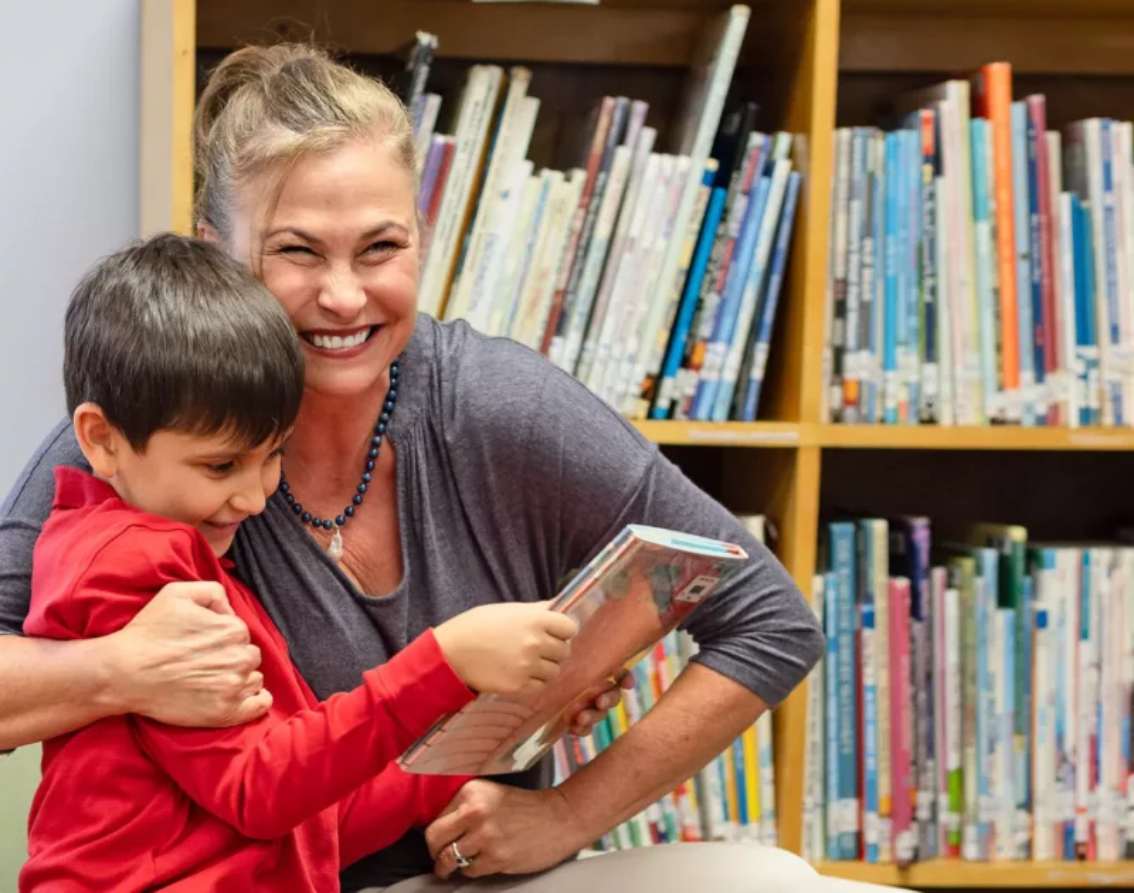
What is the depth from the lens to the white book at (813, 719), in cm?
243.5
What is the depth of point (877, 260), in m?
2.40
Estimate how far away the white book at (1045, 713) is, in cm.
244.9
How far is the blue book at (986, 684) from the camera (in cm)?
244.8
